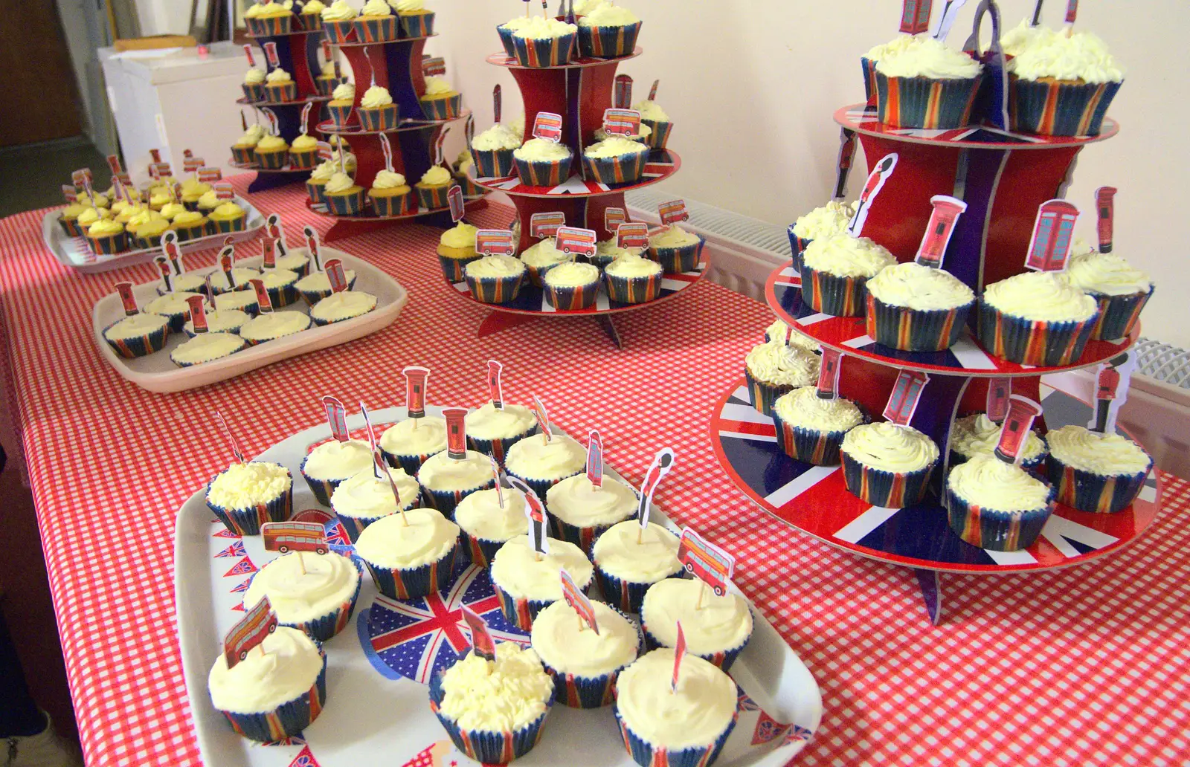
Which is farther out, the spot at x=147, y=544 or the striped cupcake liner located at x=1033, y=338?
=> the spot at x=147, y=544
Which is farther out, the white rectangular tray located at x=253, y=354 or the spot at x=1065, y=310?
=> the white rectangular tray located at x=253, y=354
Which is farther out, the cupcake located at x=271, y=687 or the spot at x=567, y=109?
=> the spot at x=567, y=109
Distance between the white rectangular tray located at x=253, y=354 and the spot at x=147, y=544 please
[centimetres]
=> 30.3 centimetres
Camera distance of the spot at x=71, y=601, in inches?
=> 27.6 inches
